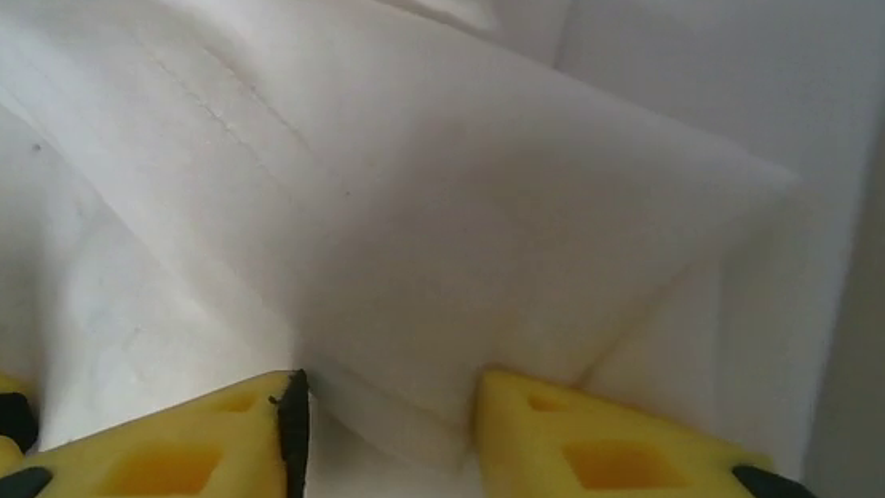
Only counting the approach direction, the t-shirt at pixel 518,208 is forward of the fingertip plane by 1.2 cm.
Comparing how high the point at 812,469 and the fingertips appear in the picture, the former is lower.
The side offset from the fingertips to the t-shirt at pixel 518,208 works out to 1.8 cm to the right.
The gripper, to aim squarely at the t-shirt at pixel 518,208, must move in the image up.
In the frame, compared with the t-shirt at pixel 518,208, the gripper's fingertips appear lower.
